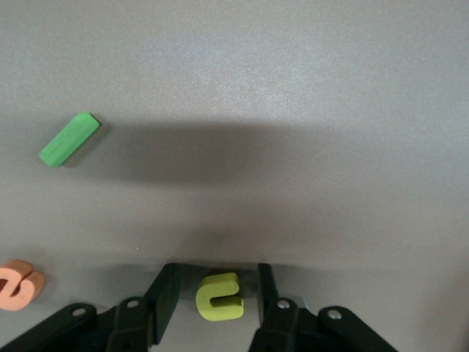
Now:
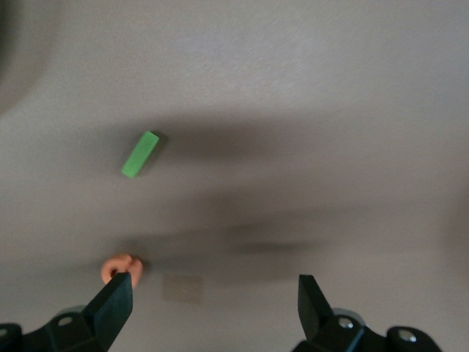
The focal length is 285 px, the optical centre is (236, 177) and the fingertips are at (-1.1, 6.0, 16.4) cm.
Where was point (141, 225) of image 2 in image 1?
[53, 228]
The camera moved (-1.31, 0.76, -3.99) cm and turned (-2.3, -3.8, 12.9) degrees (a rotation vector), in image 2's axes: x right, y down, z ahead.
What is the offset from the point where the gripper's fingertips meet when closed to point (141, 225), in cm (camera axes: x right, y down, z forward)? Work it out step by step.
In image 1: (53, 228)
Lens distortion: small
Corrected for the turn = (53, 228) rotated by (2.3, 3.8, -12.9) degrees = (94, 250)
Disparity in x = 94 - 141 = -47 px
Pixels from centre = 94 - 236 = -142 px
Depth = (focal length * move right - pixels from centre * move ahead) / disparity = (285 * (-1.31) - (-142) * (-3.99)) / (-47) = (-373.35 - 566.58) / (-47) = -939.93 / (-47) = 20.0 cm
Right of the camera = (x - centre x) * depth / focal length = (141 - 236) * 20.0 / 285 = -6.7 cm
Down from the camera = (y - centre y) * depth / focal length = (225 - 177) * 20.0 / 285 = 3.4 cm
From the fingertips = (right, down, depth) - fingertips = (-6.7, 3.4, 20.0) - (-1.1, 6.0, 16.4) = (-5.6, -2.6, 3.6) cm
If I closed now, would that point be between the fingertips? no
